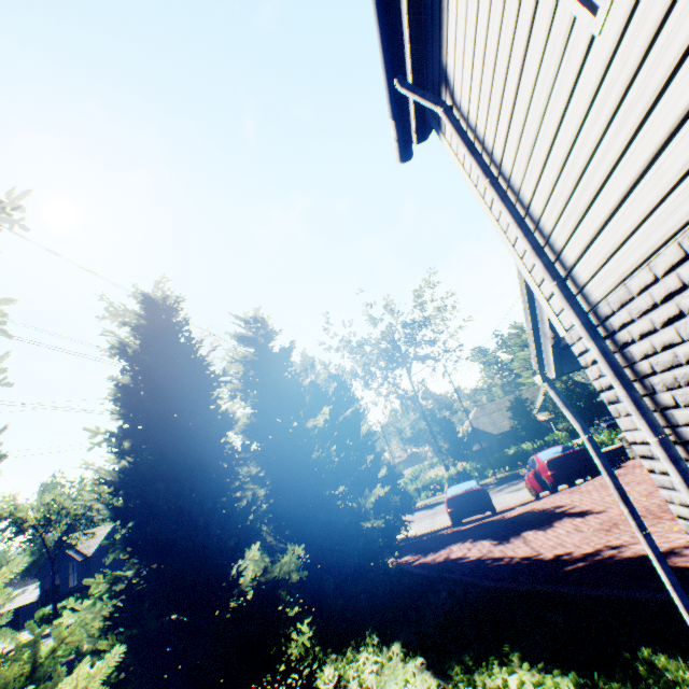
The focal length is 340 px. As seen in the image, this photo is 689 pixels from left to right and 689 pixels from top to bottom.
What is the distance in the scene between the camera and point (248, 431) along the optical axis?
1180cm

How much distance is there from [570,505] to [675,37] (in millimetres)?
11769

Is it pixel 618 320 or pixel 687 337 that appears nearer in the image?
pixel 687 337

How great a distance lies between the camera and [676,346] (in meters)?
2.01

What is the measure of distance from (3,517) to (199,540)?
6094cm

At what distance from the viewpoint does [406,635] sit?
6.54m

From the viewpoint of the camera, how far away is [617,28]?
1.59m

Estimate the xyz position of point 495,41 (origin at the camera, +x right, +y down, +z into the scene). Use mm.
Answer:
(1087, -2177, 2475)

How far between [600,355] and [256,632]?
6.14 m

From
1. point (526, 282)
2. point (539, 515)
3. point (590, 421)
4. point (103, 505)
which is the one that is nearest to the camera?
point (526, 282)

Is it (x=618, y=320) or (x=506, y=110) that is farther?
(x=506, y=110)

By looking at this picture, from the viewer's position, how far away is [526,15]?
209cm

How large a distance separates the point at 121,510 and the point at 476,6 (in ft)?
26.0

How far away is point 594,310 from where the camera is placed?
2639 millimetres

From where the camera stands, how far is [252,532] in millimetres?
6777

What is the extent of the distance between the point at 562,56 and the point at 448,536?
14.0 metres

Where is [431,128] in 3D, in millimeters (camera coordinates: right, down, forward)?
(1188, -2959, 4723)

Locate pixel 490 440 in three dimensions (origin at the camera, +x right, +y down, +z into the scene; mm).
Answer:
(18750, 12385, 44281)

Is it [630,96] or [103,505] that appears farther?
[103,505]

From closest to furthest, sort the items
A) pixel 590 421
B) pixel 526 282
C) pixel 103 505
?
pixel 526 282 → pixel 103 505 → pixel 590 421

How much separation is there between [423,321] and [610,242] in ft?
117

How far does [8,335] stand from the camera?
427cm

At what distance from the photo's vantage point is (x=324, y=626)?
28.2 ft
